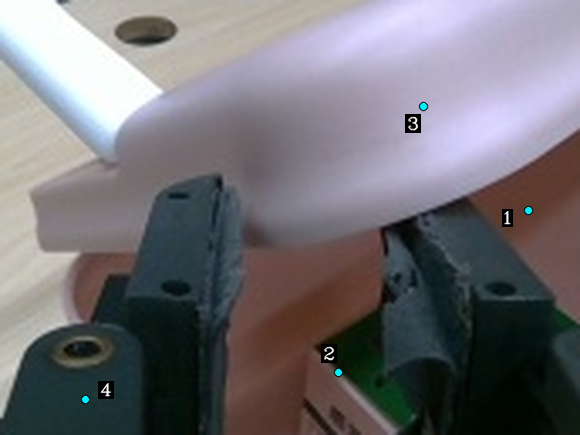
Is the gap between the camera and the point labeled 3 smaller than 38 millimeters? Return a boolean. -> False
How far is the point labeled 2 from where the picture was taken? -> ~251 millimeters.
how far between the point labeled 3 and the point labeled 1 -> ~256 millimeters.
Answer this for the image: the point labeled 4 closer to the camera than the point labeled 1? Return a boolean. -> True
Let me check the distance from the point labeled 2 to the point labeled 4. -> ~195 millimeters.
